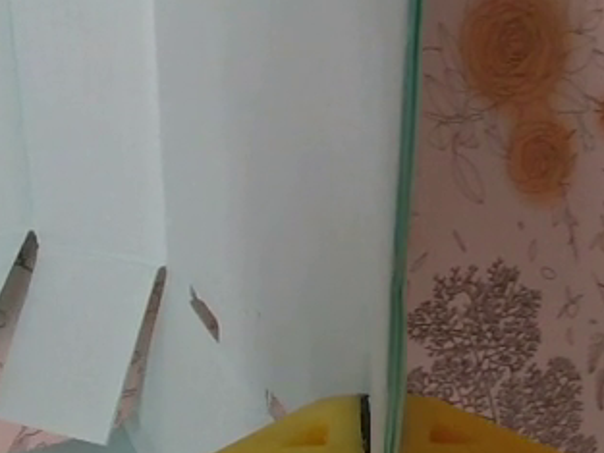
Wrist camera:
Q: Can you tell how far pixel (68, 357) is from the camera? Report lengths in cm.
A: 19.7 centimetres.
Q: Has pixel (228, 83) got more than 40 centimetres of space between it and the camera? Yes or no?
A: No.
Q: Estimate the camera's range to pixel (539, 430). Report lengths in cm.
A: 29.5 centimetres.
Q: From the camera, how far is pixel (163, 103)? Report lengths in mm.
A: 193 millimetres.
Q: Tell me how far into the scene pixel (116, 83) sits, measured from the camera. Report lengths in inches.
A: 7.6 inches.
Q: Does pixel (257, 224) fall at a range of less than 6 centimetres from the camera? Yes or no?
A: No.
